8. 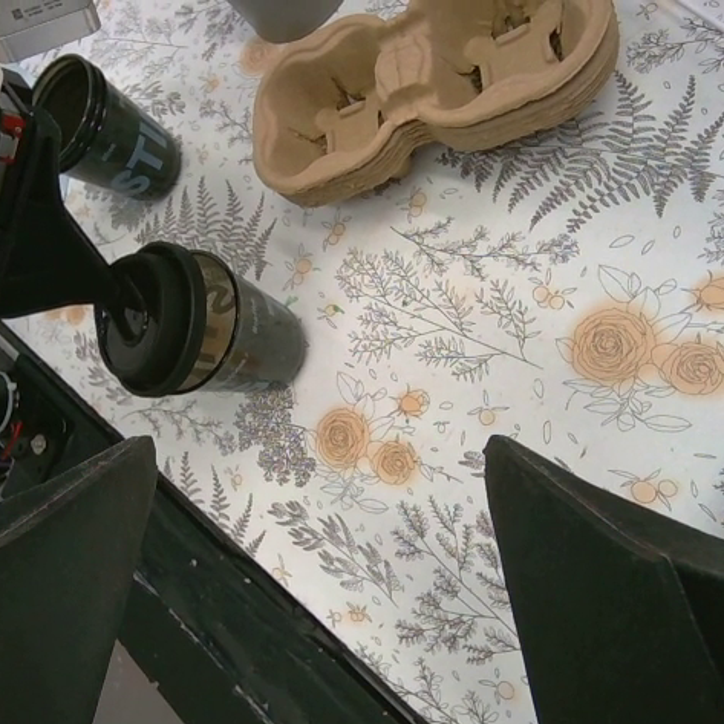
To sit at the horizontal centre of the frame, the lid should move right.
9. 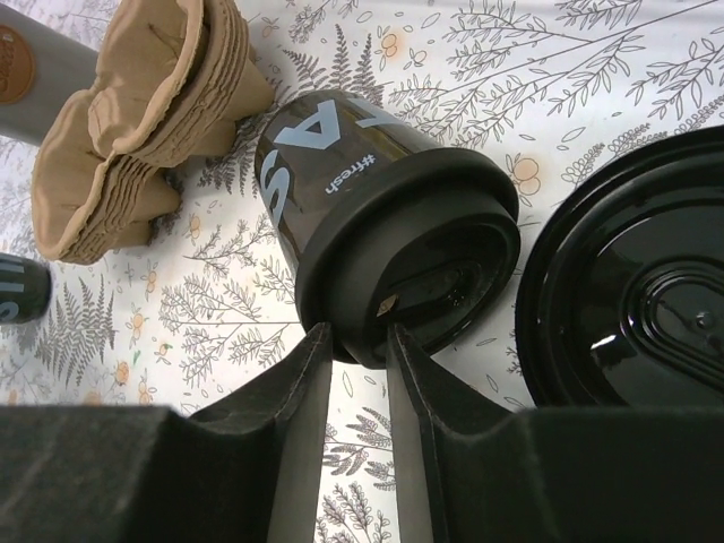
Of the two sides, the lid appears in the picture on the right.
